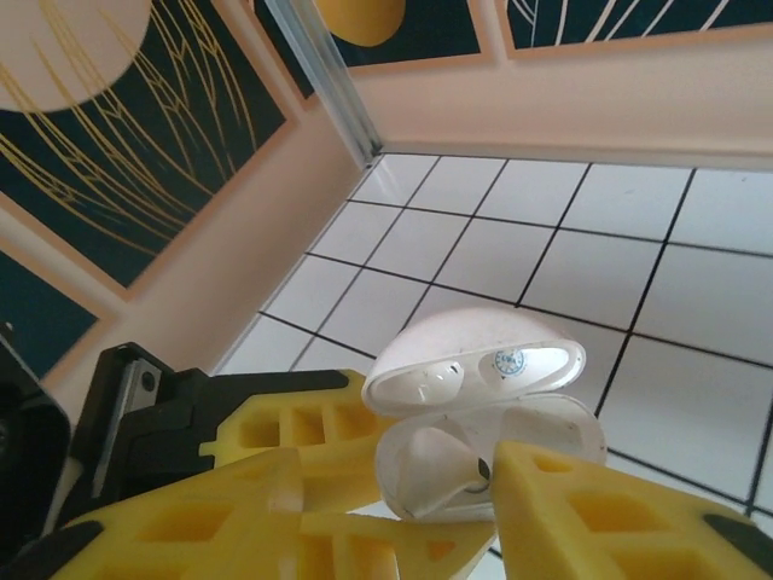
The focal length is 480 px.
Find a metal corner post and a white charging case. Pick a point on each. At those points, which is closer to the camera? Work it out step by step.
Metal corner post: pixel (320, 73), depth ≈ 66.9 cm
White charging case: pixel (532, 421), depth ≈ 10.0 cm
Comparison: 10.0 < 66.9
Answer: white charging case
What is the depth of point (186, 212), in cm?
58.1
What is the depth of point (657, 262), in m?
0.42
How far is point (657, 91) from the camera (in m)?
0.47
